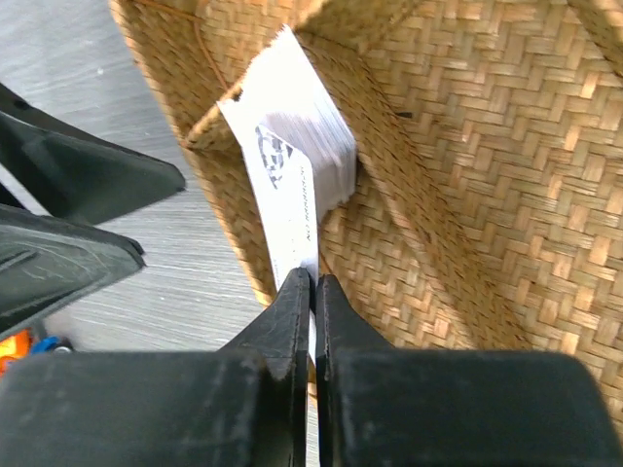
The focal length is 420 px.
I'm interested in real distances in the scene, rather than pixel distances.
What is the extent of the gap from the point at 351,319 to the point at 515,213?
126 millimetres

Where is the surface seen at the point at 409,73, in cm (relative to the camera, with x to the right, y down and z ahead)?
(4.8, -7.8, 20.5)

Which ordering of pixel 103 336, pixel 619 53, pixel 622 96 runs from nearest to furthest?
pixel 619 53
pixel 622 96
pixel 103 336

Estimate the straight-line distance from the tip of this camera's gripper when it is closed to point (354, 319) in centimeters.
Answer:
5.2

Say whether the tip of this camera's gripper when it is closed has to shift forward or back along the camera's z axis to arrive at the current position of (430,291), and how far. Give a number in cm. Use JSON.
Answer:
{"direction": "forward", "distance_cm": 6.9}

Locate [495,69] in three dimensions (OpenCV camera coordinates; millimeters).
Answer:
(82, -73, 183)

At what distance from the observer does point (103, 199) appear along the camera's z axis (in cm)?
20.9

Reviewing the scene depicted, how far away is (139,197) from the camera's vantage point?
208 millimetres

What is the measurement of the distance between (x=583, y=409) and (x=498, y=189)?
17.5cm

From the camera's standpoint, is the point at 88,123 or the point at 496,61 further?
the point at 88,123

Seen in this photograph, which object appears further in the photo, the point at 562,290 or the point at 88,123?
the point at 88,123

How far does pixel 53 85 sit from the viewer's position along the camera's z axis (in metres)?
0.39

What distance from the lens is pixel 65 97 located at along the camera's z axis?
15.18 inches

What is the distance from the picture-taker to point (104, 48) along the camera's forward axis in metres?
0.34

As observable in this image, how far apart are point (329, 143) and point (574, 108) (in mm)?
105

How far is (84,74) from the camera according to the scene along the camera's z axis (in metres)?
0.36

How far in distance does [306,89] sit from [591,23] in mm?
108

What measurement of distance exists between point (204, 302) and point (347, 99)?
204 millimetres

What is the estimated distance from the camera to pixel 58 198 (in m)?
0.21

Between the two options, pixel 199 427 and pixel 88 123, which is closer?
pixel 199 427

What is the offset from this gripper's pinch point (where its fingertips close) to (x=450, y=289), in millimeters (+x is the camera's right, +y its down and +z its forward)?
(53, 4, 14)

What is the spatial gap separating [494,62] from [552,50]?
0.02 meters

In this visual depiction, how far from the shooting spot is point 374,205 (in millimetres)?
227

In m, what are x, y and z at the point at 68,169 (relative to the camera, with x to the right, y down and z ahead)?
(-0.114, -0.030, 0.199)

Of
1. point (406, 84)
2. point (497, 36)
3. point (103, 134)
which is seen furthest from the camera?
point (103, 134)

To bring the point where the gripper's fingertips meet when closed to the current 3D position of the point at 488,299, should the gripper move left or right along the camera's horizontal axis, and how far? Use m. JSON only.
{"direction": "right", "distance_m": 0.078}

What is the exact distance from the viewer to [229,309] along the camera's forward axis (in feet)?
1.01
